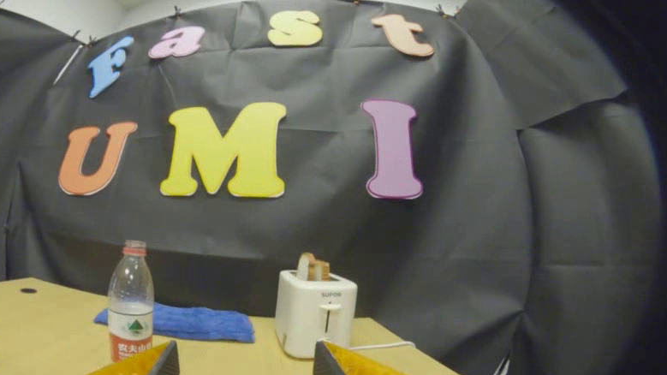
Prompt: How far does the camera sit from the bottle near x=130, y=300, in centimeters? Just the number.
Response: 24.4

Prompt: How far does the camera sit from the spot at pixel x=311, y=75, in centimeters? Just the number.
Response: 83.5

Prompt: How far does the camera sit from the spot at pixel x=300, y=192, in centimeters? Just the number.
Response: 72.3

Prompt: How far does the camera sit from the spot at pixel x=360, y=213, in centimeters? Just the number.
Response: 72.8

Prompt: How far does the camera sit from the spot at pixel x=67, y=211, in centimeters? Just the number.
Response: 59.7

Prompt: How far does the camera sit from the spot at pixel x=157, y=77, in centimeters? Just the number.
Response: 78.8

